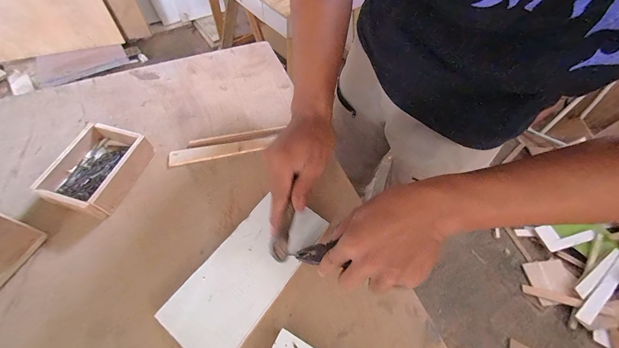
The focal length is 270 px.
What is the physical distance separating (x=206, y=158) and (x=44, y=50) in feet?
6.706

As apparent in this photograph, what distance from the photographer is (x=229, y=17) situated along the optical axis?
5.201 ft

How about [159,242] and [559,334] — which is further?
[559,334]

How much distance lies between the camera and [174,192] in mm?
426

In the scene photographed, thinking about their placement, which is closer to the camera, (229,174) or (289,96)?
(229,174)

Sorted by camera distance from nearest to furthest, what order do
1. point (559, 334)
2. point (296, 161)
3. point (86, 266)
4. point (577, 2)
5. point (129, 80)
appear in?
point (577, 2), point (296, 161), point (86, 266), point (129, 80), point (559, 334)

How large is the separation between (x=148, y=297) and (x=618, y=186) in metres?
0.504

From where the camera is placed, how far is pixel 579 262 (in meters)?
1.114

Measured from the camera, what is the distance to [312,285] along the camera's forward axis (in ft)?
1.199

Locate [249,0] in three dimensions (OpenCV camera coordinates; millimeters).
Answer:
(-244, -708, 1096)

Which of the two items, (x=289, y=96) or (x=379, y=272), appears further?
(x=289, y=96)

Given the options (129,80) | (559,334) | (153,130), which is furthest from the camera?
(559,334)

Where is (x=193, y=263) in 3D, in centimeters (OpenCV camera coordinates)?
(-16.1, 12.5, 37.3)

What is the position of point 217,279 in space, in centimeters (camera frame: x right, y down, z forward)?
(-11.7, 13.4, 34.3)

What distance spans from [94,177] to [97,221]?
2.60 inches

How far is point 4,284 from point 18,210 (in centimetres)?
12.8

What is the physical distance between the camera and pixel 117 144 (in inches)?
17.48

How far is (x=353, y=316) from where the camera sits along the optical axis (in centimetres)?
34.4

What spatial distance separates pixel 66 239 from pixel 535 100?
67.8 cm

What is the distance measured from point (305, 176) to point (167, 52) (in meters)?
1.924

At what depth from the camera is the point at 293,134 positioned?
0.335 metres

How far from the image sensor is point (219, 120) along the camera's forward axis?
1.634 ft

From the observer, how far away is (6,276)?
34.8cm
